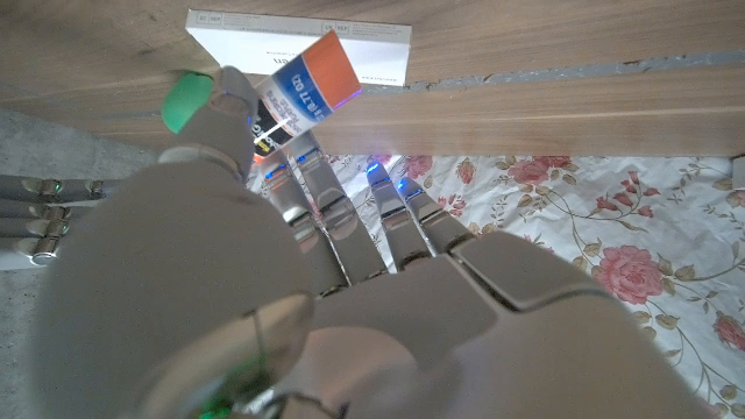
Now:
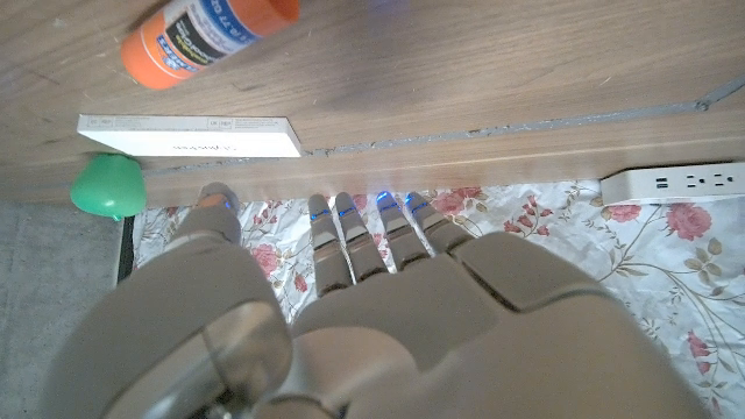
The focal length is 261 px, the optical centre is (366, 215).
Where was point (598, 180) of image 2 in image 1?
[729, 159]
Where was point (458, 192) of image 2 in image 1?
[541, 160]
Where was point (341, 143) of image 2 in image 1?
[450, 74]
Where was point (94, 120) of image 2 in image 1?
[203, 16]
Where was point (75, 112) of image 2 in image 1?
[183, 6]
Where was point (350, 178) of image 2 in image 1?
[429, 131]
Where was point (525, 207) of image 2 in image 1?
[624, 184]
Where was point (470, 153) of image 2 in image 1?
[596, 101]
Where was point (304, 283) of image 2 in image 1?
hidden
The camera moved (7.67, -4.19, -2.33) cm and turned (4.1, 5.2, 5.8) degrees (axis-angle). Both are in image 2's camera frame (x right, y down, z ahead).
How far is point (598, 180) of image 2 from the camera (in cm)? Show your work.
Same point in image 1: (729, 159)
Lens distortion: small
With the camera's turn undone = (729, 159) rotated by (-4.1, -5.2, -5.8) degrees = (657, 152)
Parallax in x = 657 - 598 = 59 px
Pixels from centre = 657 - 366 = 291 px
Depth = (focal length * move right - pixels from centre * move ahead) / parallax = (261 * 7.67 - 291 * (-2.33)) / 59 = (2001.87 - (-678.03)) / 59 = 2679.9 / 59 = 45.4 cm
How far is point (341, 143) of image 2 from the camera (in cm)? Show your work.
Same point in image 1: (450, 74)
Lens distortion: small, but non-square pixels can throw off triangulation
Depth by eye: about 30.2 cm
